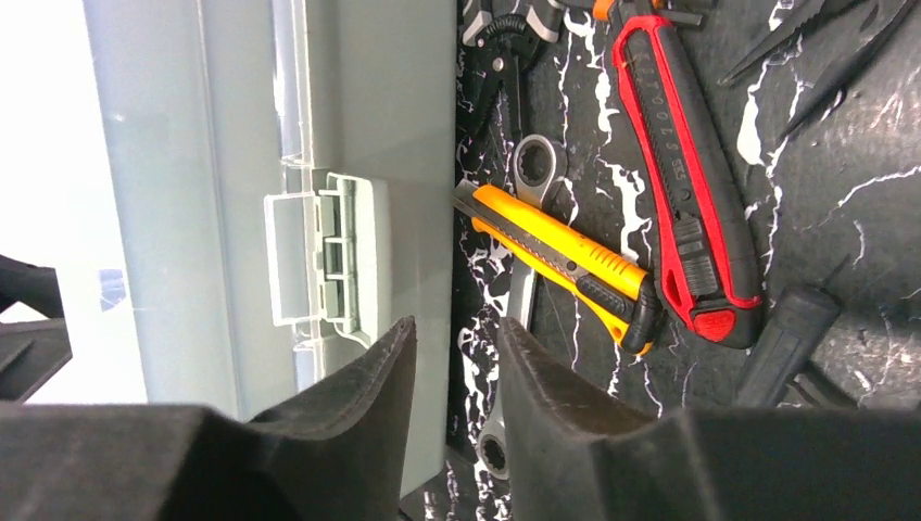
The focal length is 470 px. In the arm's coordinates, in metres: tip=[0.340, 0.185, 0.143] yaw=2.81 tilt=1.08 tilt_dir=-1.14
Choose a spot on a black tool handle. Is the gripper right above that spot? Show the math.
Black tool handle: at (807, 309)
Spot straight below the gripper: (637, 274)
Error right in the image ≈ 0.067 m
Error up in the image ≈ -0.003 m
Image right, in the arm's axes = (cos(yaw), sin(yaw)) = (cos(2.81), sin(2.81)) = (-0.946, 0.326)
Image up, in the arm's axes = (-sin(yaw), cos(yaw)) = (-0.326, -0.946)
Move = error right · image right + error up · image up = 0.067 · (-0.946, 0.326) + (-0.003) · (-0.326, -0.946) = (-0.062, 0.025) m
New position = tip + move = (0.340, 0.185) + (-0.062, 0.025) = (0.278, 0.210) m
Distance to move = √((-0.062)² + 0.025²) = 0.067 m
Lined up (within 0.02 m)? 0.067 ≥ 0.02, so no
